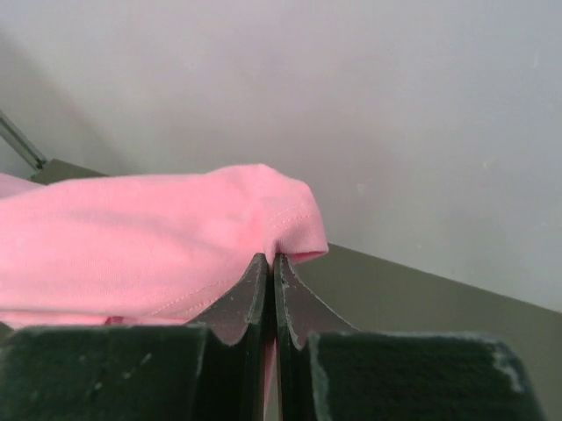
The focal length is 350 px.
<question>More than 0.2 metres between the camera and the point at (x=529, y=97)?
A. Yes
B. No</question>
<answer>A. Yes</answer>
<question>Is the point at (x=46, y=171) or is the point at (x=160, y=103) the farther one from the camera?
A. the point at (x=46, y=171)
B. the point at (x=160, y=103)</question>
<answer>A. the point at (x=46, y=171)</answer>
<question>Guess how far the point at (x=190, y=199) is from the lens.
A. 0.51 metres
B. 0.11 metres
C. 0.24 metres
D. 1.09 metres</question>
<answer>C. 0.24 metres</answer>
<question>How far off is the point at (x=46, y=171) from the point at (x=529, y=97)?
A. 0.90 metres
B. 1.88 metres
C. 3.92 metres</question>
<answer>A. 0.90 metres</answer>
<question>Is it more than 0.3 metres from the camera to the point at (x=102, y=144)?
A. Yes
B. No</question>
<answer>A. Yes</answer>
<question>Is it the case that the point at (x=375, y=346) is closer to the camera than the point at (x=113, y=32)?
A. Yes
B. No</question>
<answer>A. Yes</answer>
